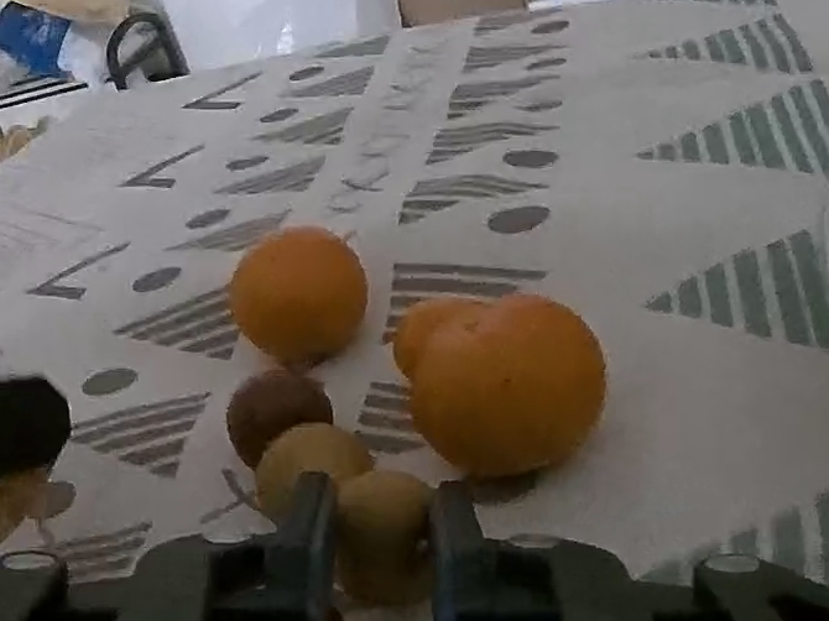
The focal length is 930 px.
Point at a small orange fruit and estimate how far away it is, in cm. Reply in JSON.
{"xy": [298, 293], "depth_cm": 24.2}
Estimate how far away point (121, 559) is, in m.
0.210
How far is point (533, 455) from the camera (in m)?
0.188
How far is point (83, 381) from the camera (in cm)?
27.4
